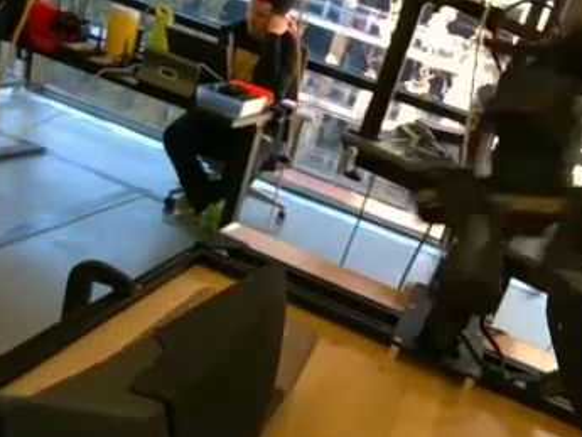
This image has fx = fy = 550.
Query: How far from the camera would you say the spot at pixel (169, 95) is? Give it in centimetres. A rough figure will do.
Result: 213
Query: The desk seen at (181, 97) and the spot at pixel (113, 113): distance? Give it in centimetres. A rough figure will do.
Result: 204
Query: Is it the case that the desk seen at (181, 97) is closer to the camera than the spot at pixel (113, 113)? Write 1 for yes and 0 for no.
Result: 1
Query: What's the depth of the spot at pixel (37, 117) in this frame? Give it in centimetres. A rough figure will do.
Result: 388
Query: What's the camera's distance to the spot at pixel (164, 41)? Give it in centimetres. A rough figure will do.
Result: 237
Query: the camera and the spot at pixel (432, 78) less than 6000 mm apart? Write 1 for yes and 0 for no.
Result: 1
